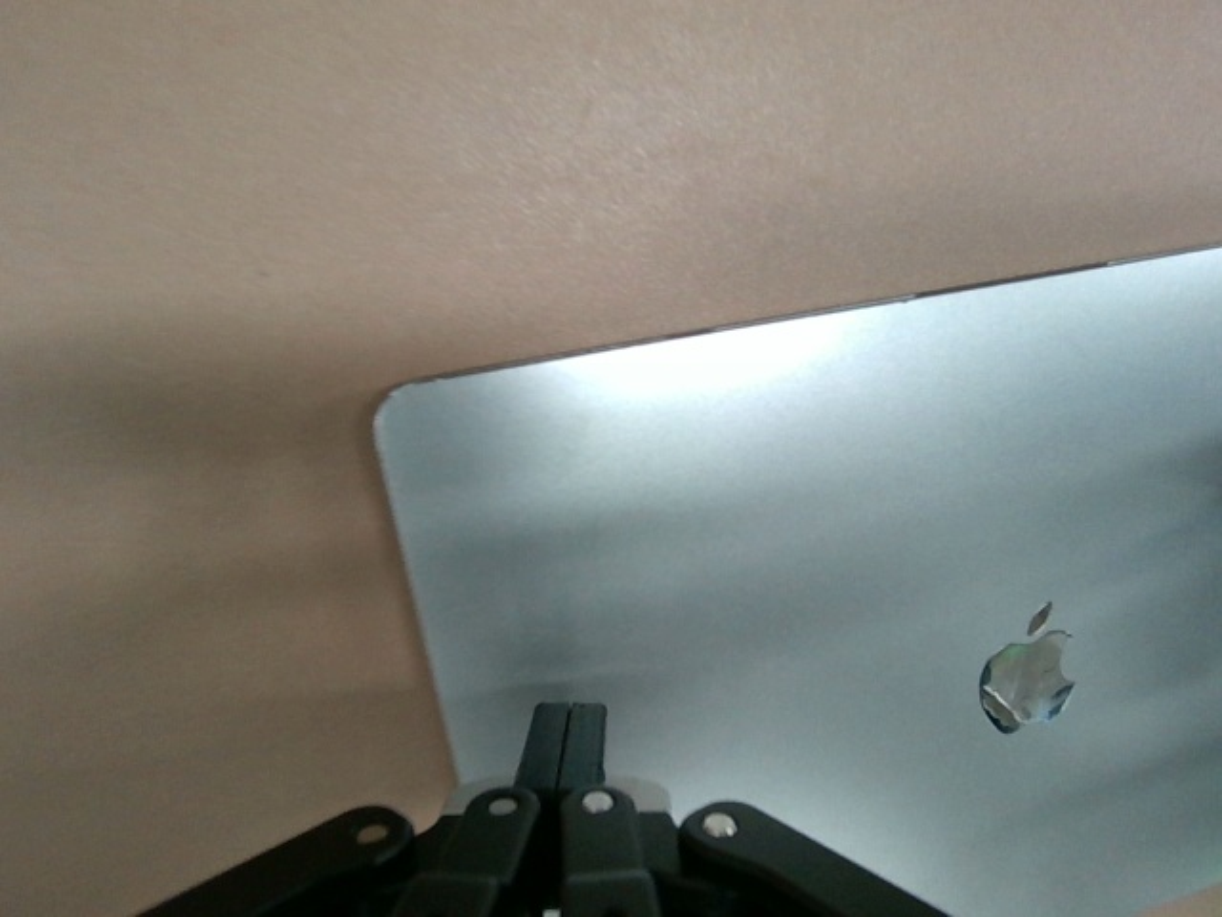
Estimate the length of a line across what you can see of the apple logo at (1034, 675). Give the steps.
Physical size ~ 3.1 cm
Edges: (988, 720), (1067, 644)
Apparent size = sqrt((1067 - 988)**2 + (720 - 644)**2) = 110 px
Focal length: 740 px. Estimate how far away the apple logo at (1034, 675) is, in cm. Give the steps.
Distance from the camera = focal length * physical size / apparent size = 740 * 3.1 / 110 = 20.9 cm
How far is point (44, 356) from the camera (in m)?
0.140
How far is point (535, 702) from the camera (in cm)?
17.5
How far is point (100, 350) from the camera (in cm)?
14.2
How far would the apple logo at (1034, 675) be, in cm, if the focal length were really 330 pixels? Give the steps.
Distance from the camera = focal length * physical size / apparent size = 330 * 3.1 / 110 = 9.3 cm
